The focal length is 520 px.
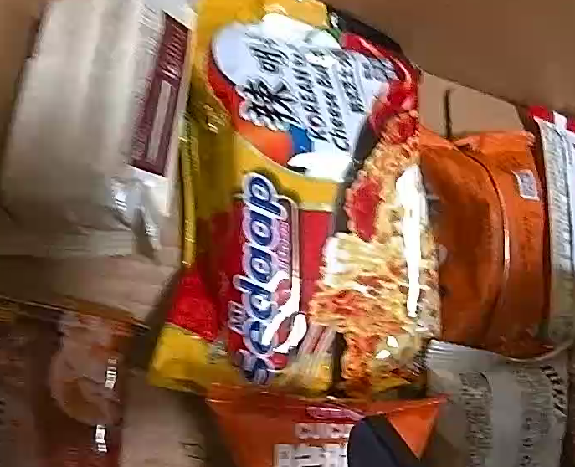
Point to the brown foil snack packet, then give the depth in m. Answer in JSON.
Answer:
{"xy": [47, 418], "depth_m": 0.150}

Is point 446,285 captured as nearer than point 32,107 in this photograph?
No

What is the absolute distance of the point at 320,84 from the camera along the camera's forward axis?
0.627 feet

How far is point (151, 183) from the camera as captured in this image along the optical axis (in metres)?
0.157

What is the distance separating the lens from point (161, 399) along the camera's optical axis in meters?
0.176

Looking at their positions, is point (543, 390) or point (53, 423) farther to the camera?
point (543, 390)

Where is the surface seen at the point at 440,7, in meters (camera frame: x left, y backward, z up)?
(-0.070, -0.201, 0.096)

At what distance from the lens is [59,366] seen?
0.155 m

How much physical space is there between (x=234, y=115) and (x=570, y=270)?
0.625 ft

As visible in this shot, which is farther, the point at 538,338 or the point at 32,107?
the point at 538,338

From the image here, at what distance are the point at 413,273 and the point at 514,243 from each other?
0.187 feet

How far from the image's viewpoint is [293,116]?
0.579ft

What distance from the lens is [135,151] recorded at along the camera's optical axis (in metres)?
0.152

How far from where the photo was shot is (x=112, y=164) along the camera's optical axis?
0.475 feet

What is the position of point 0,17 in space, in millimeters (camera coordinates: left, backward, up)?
(93, -146, 77)

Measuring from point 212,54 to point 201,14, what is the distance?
22 mm

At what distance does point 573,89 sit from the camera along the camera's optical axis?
9.54 inches

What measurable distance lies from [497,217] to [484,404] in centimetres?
7.5
